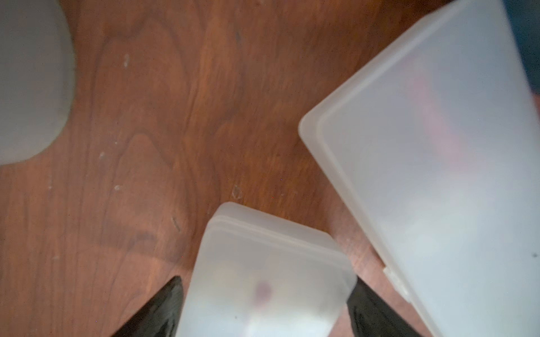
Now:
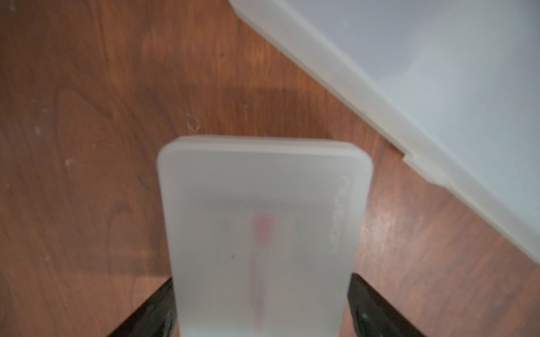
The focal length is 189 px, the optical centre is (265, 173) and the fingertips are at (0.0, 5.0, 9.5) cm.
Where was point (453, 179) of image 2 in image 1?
[413, 295]
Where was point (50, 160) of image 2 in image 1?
[101, 181]
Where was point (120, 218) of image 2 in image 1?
[143, 244]
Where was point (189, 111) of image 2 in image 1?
[238, 184]
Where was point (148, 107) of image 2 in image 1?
[206, 170]
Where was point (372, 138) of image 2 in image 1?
[365, 245]
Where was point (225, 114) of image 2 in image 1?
[264, 195]
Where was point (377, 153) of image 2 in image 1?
[366, 257]
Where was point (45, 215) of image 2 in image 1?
[73, 221]
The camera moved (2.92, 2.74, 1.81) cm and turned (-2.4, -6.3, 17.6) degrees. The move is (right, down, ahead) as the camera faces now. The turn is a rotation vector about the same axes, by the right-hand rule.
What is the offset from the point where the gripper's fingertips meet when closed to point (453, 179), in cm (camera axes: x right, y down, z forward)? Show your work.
In image 1: (413, 295)
Lens distortion: small, but non-square pixels can throw off triangulation
Depth ~ 8.2 cm
Right of the camera = (x - centre x) * depth / focal length = (453 - 265) * 8.2 / 189 = 8.2 cm
Down from the camera = (y - centre y) * depth / focal length = (179 - 173) * 8.2 / 189 = 0.3 cm
Offset = (right, down, depth) - fingertips = (8.2, 0.3, 8.2) - (0.0, 5.0, 9.5) = (8.2, -4.7, -1.3) cm
Would closing now pinch that exact spot? no
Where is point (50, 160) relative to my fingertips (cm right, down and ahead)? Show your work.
In image 1: (101, 181)
Lens distortion: small
Corrected for the turn = (101, 181) rotated by (2.4, 6.3, -17.6) degrees = (143, 215)
Disparity in x = 143 - 50 = 93 px
Pixels from centre = 143 - 265 = -122 px
Depth = (focal length * move right - pixels from centre * move ahead) / disparity = (189 * 2.92 - (-122) * 1.81) / 93 = (551.88 - (-220.82)) / 93 = 772.7 / 93 = 8.3 cm
Right of the camera = (x - centre x) * depth / focal length = (50 - 265) * 8.3 / 189 = -9.4 cm
Down from the camera = (y - centre y) * depth / focal length = (160 - 173) * 8.3 / 189 = -0.6 cm
Offset = (right, down, depth) - fingertips = (-9.4, -0.6, 8.3) - (0.0, 5.0, 9.5) = (-9.4, -5.6, -1.2) cm
Would closing now pinch that exact spot? no
